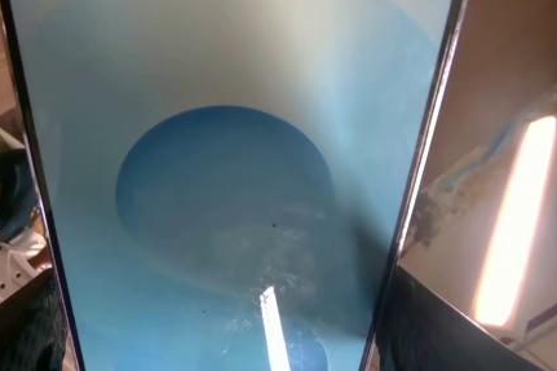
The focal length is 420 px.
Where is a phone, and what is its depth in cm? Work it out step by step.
Position in the image: (230, 58)
Endpoints: (29, 150), (425, 150)
Apparent span = 425 − 29 = 396 px
Actual span ≈ 7.6 cm
Distance from the camera = focal length × actual span ÷ apparent span = 420 × 7.6 ÷ 396 = 8.1 cm
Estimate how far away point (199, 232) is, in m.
0.089
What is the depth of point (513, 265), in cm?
177.3
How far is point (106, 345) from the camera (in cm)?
10.0
